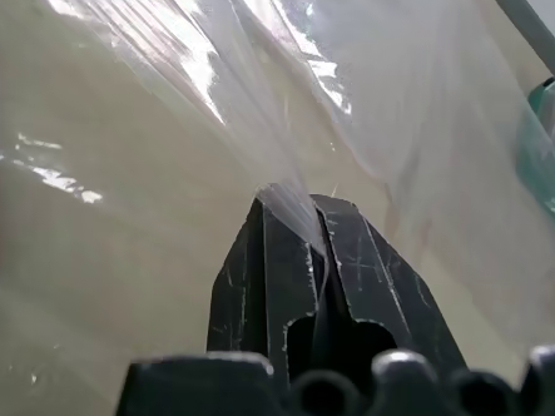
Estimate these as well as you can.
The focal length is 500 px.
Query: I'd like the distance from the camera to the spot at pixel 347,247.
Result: 0.075 m or so.
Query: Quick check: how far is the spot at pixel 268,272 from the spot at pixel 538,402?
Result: Roughly 0.035 m.
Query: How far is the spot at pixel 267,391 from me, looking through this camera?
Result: 0.058 m from the camera.
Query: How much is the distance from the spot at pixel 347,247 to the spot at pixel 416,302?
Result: 0.013 m or so.
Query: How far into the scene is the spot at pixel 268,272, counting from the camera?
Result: 0.069 m or so.
